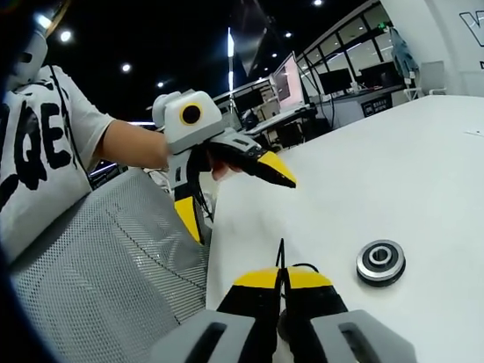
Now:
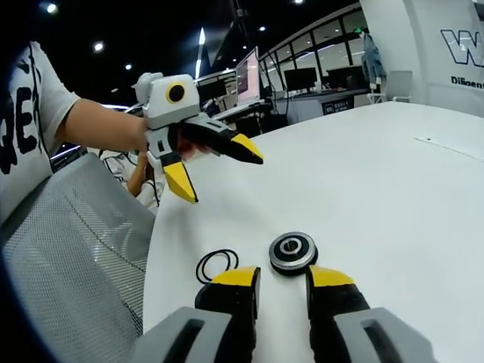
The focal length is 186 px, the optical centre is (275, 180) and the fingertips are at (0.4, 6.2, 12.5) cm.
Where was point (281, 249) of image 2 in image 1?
[370, 258]
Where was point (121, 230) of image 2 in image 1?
[168, 242]
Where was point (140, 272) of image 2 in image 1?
[188, 283]
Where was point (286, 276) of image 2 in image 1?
[374, 286]
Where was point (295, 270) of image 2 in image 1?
[385, 280]
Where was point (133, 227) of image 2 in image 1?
[179, 238]
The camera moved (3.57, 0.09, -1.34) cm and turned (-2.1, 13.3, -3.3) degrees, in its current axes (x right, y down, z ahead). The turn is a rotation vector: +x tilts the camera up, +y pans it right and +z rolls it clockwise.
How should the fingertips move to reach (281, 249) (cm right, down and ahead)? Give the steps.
Same point in image 1: (370, 258)
Lens distortion: too large to triangulate
Estimated depth ~ 15.5 cm
Right of the camera ~ 0.5 cm
Down from the camera ~ 6.0 cm
Offset = (right, down, depth) - fingertips = (0.5, 6.0, 15.5) - (0.4, 6.2, 12.5) = (0.1, -0.2, 3.0) cm
Is that point where the fingertips would close? no
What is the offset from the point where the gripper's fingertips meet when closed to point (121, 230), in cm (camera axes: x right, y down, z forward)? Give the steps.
Same point in image 1: (168, 242)
Lens distortion: too large to triangulate
Estimated depth ~ 20.7 cm
Right of the camera ~ -24.0 cm
Down from the camera ~ 7.9 cm
Offset = (right, down, depth) - fingertips = (-24.0, 7.9, 20.7) - (0.4, 6.2, 12.5) = (-24.4, 1.7, 8.2) cm
Is that point where the fingertips would close? no
